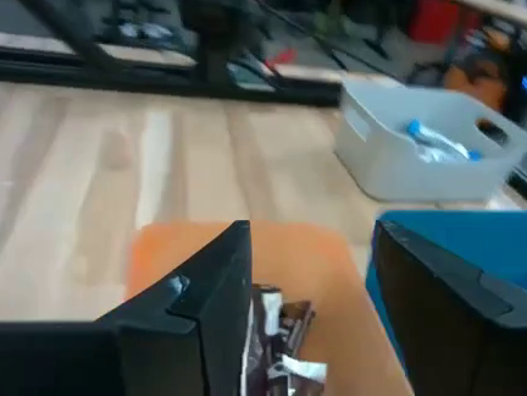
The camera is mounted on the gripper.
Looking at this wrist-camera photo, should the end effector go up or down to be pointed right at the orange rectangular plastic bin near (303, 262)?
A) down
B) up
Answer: A
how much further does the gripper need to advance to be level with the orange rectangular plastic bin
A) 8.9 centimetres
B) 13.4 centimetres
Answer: B
